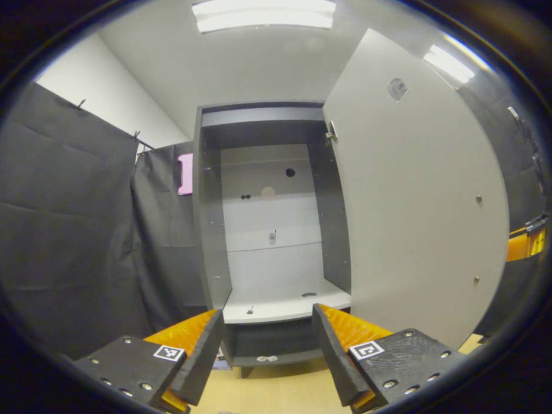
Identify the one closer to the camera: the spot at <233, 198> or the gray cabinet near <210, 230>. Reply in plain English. The gray cabinet near <210, 230> is closer to the camera.
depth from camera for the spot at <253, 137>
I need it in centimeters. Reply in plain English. 64.2 centimetres or so.
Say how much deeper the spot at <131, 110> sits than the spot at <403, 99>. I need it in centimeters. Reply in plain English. Just about 121.7 centimetres.
